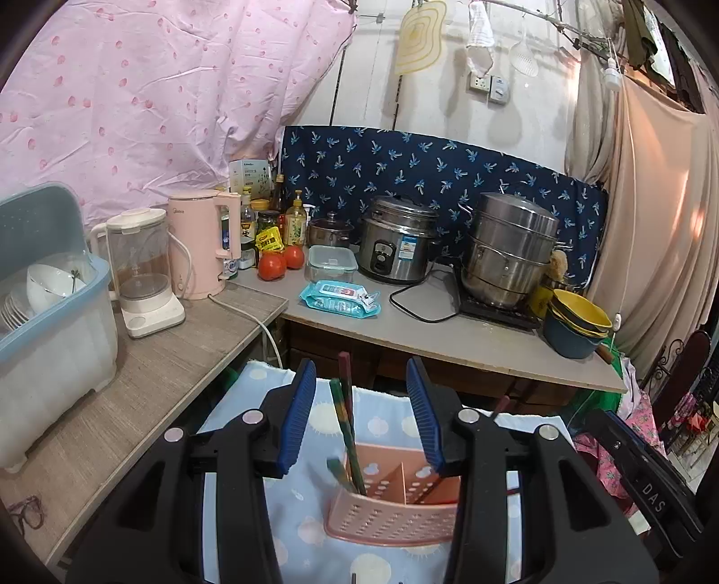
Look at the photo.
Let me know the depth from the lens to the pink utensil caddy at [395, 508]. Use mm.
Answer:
~181 mm
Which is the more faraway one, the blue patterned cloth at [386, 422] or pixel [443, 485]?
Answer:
The blue patterned cloth at [386, 422]
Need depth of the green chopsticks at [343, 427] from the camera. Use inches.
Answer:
~8.4 in
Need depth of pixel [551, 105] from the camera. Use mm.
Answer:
~807 mm
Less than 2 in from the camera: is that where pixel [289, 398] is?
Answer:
Nope
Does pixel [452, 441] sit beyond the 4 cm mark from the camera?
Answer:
Yep
